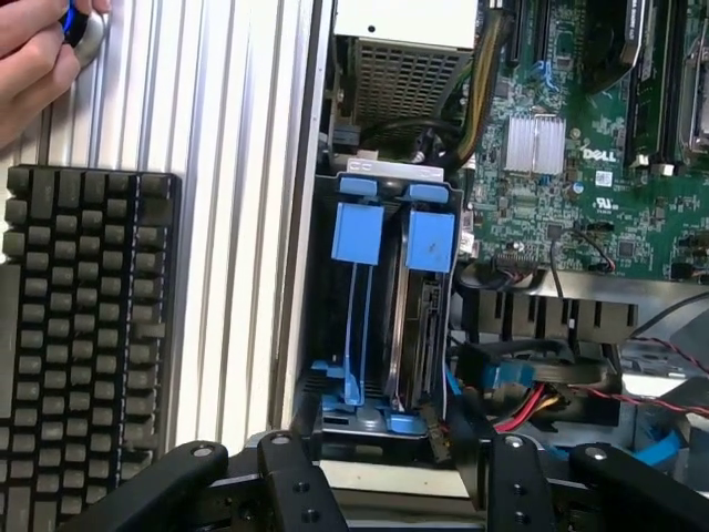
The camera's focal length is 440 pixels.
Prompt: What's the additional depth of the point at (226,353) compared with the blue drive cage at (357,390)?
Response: My estimate is 14.0 cm.

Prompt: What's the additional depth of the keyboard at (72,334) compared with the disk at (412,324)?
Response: My estimate is 11.7 cm.

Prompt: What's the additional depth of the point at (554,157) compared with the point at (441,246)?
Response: My estimate is 13.0 cm.

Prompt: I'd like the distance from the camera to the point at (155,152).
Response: Depth: 35.8 cm.

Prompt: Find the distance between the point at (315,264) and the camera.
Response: About 21.5 cm.

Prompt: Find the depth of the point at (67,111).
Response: The depth is 35.5 cm.

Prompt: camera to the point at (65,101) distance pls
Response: Roughly 35.5 cm.

